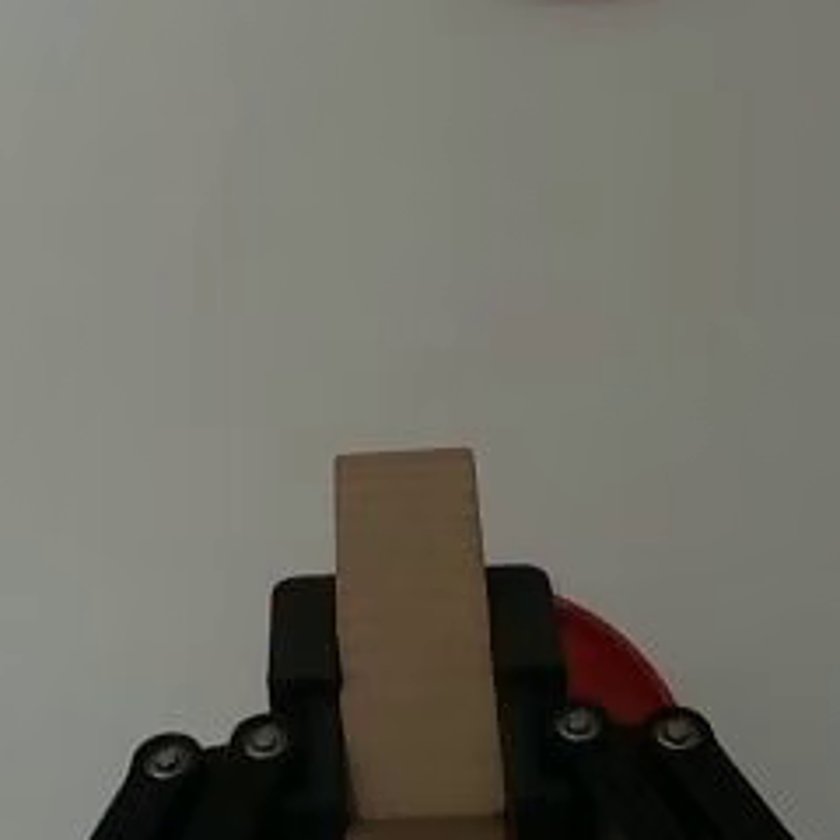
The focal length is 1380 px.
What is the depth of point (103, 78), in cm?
29.4
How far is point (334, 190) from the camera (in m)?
0.272
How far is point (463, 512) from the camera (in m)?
0.160
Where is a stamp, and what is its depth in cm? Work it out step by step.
Position in the image: (414, 652)
Edges: (339, 671), (490, 665)
Span in the image = √((490 - 339)² + (671 - 665)²) = 151 px
True span ≈ 1.7 cm
Distance = focal length · true span / span in the image = 1380 · 1.7 / 151 = 15.5 cm
